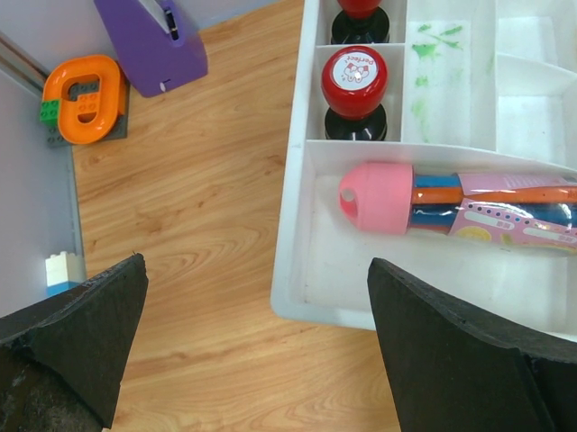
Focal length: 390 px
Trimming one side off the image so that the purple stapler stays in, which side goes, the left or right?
right

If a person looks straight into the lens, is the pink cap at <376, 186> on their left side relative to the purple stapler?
yes

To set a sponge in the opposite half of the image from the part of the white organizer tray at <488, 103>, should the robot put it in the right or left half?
left

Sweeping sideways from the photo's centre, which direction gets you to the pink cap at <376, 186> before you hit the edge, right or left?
right

